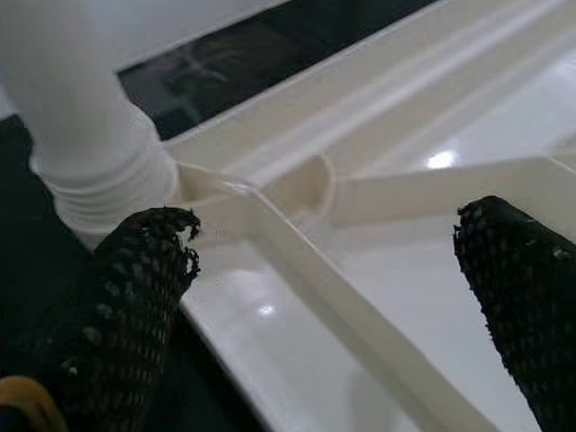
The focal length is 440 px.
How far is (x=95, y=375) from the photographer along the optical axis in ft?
0.20

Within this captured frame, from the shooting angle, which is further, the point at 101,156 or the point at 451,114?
the point at 451,114

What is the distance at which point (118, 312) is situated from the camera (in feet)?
0.22

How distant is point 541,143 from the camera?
247 millimetres

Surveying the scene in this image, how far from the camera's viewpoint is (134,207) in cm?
18.7

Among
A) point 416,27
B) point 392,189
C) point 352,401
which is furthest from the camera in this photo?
point 416,27

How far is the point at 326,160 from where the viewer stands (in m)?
0.23

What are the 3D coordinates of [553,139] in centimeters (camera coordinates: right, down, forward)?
(15.2, -4.4, 24.9)

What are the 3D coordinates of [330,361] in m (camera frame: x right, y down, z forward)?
(0.016, 0.053, 0.164)

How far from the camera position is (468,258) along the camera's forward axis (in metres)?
0.09

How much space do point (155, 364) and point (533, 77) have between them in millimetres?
311

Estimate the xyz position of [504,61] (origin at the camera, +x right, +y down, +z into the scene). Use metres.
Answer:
(0.152, -0.108, 0.303)

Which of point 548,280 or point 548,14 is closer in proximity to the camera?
point 548,280

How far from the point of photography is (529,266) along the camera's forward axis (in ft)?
0.25

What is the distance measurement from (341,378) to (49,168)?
0.468 ft

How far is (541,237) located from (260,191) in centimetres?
14.0

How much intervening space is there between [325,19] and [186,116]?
16.8 cm

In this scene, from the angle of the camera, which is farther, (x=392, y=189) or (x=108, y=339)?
(x=392, y=189)

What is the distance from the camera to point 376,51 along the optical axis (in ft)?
0.94

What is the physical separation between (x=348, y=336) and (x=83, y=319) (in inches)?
4.92

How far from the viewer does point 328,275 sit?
17.7cm

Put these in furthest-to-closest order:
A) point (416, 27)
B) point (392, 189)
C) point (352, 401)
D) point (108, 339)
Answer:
point (416, 27) → point (392, 189) → point (352, 401) → point (108, 339)
